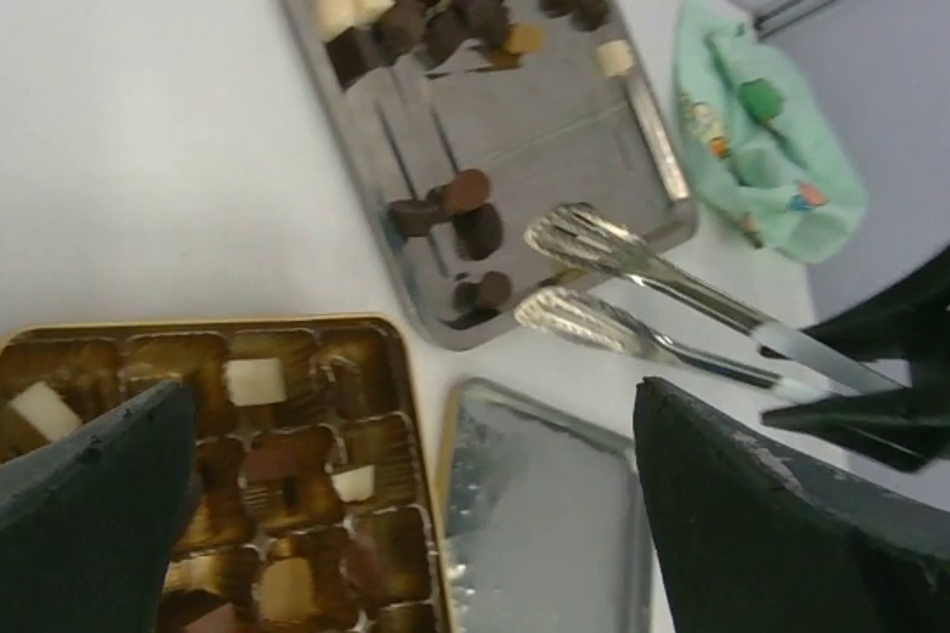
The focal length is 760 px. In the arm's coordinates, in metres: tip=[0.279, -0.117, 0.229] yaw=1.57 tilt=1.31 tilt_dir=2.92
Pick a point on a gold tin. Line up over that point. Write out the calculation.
Gold tin: pixel (346, 421)
Spot straight below the gripper: (90, 486)
Gap right in the picture ≈ 0.098 m
Gap up in the picture ≈ 0.032 m
Picture right, in the arm's axes = (cos(yaw), sin(yaw)) = (cos(1.57), sin(1.57)) = (0.001, 1.000)
Picture up, in the arm's axes = (-sin(yaw), cos(yaw)) = (-1.000, 0.001)
Move = gap right × picture right + gap up × picture up = 0.098 × (0.001, 1.000) + 0.032 × (-1.000, 0.001) = (-0.032, 0.098) m
Target = tip + move = (0.279, -0.117) + (-0.032, 0.098) = (0.247, -0.019) m
Length of the move = √((-0.032)² + 0.098²) = 0.103 m
Lined up already (within 0.02 m)? 0.103 ≥ 0.02, so no
